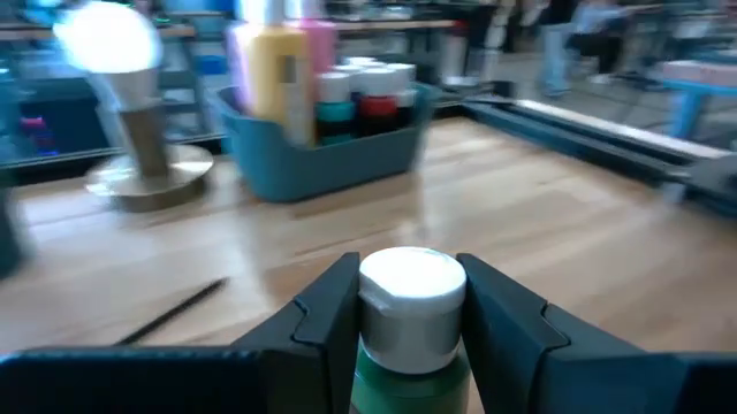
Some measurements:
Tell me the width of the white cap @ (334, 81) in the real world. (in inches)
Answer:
Somewhere near 1.1 inches.
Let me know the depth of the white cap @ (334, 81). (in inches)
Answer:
12.6 inches from the camera.
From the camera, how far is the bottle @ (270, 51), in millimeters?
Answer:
I'd say 276 millimeters.
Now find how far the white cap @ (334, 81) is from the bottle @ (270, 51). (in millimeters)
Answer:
Around 63 millimeters.
